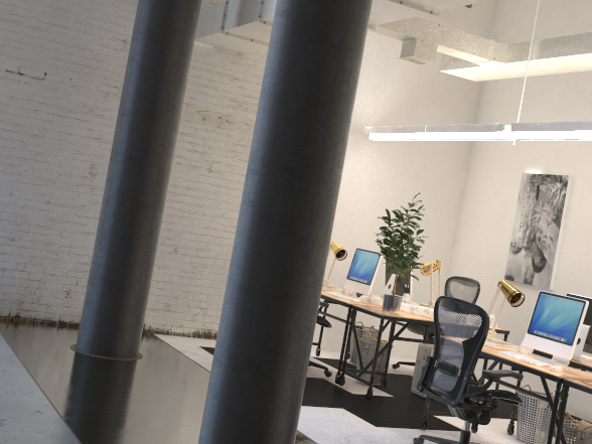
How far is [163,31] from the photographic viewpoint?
24.6ft

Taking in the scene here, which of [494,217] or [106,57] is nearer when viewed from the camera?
[106,57]

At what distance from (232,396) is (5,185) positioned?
4542 millimetres

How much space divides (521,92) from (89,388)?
6.03 m

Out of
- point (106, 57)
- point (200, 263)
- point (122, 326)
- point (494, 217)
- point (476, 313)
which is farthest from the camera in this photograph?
point (494, 217)

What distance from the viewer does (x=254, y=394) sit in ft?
15.5

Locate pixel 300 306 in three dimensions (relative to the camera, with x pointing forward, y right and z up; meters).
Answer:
(4.78, 0.03, -0.45)

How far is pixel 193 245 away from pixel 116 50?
2092mm

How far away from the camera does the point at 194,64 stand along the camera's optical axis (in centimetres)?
912

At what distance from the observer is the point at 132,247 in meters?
7.53

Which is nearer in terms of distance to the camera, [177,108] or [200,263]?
[177,108]

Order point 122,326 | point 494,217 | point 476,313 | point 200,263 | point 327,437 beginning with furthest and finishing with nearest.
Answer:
1. point 494,217
2. point 200,263
3. point 122,326
4. point 327,437
5. point 476,313

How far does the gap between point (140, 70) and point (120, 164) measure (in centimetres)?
80

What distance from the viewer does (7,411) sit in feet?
17.6

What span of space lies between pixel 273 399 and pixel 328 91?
166cm

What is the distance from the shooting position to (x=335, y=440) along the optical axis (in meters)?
5.97

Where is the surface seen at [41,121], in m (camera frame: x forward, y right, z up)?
(8.52, -2.39, 0.95)

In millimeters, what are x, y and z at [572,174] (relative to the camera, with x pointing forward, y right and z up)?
(9053, 2839, 486)

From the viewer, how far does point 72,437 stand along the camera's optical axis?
5.06 m

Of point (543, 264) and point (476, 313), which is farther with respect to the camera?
point (543, 264)

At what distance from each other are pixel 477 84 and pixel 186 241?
4.05 meters

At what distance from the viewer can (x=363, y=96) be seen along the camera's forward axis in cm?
999

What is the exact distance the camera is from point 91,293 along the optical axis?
7.59 m
